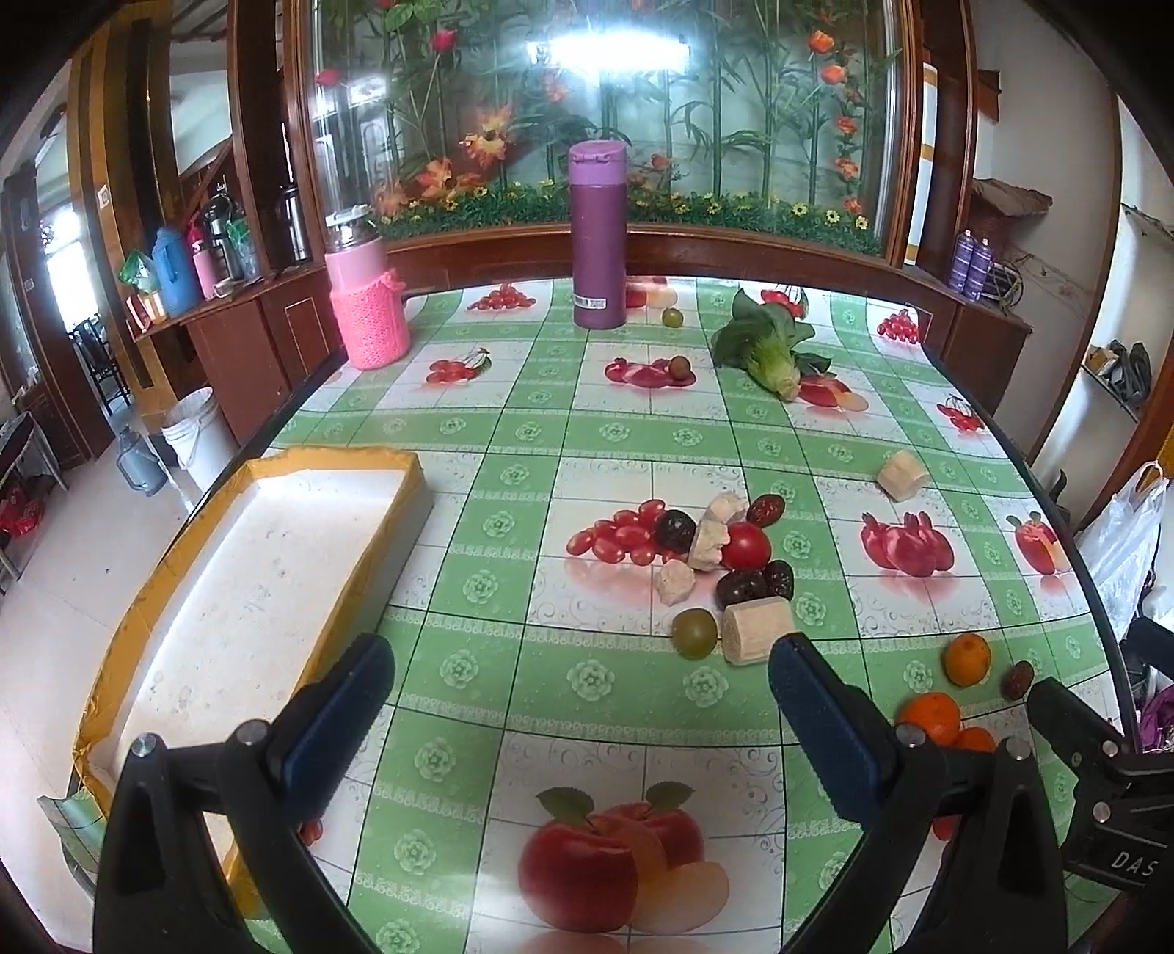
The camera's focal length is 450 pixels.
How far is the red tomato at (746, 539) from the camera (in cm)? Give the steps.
Actual size ≈ 2.7 cm
Edges: (745, 569), (747, 521)
Size in pixels = √((747 - 745)² + (569 - 521)²) = 48 px
Distance from the camera = focal length · actual size / size in pixels = 450 · 2.7 / 48 = 25.3 cm
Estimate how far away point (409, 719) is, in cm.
19.6
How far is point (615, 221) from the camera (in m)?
0.414
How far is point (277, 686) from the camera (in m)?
0.201
